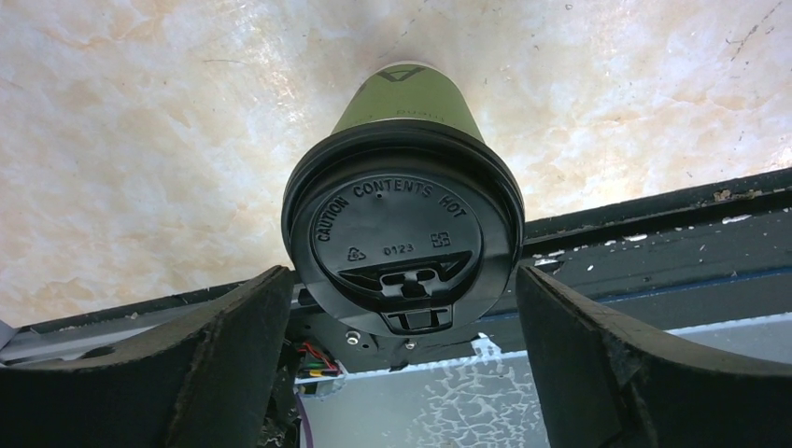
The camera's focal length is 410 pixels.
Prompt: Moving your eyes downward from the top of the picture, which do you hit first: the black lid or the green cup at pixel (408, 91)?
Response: the green cup

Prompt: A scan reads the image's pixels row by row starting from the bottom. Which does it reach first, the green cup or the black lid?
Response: the black lid

